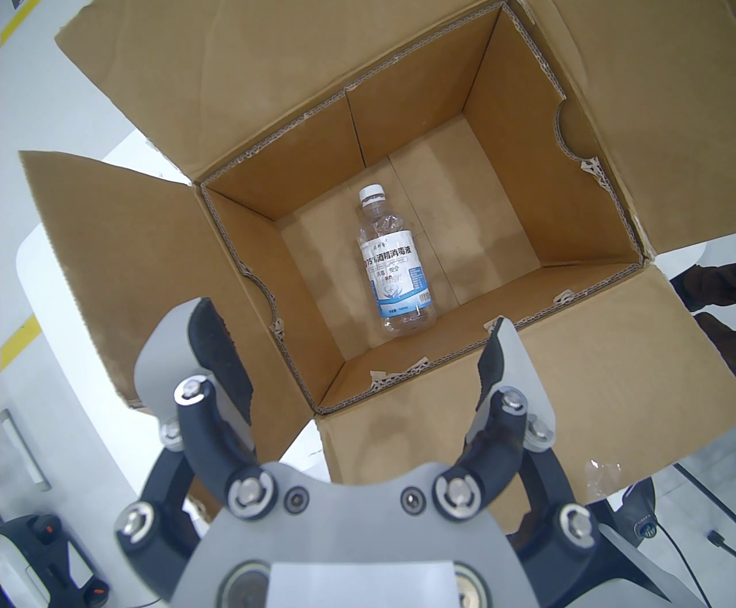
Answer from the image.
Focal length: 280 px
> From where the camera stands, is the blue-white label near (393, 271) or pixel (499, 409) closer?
pixel (499, 409)
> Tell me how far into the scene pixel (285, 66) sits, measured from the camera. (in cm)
19.3 cm
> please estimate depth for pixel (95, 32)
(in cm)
14.7 cm
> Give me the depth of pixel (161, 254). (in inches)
6.9 in
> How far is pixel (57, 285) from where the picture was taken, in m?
0.439 m
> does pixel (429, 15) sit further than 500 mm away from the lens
no
